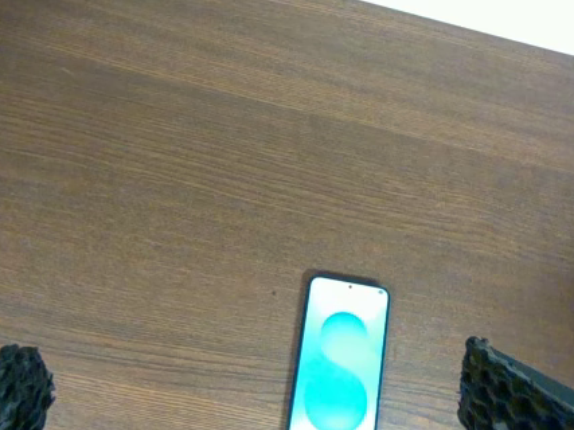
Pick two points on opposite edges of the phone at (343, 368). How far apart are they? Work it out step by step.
Physical size ≈ 7.4 cm
Opposite edges: (298, 364), (381, 373)
Apparent size = √((381 − 298)² + (373 − 364)²) = 83 px
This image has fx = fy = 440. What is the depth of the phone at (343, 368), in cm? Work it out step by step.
Depth = focal length × physical size ÷ apparent size = 440 × 7.4 ÷ 83 = 39.2 cm
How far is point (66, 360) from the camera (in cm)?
36.0
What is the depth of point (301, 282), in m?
0.40
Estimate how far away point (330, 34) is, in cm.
46.3
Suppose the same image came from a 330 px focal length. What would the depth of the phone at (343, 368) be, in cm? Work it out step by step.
Depth = focal length × physical size ÷ apparent size = 330 × 7.4 ÷ 83 = 29.4 cm
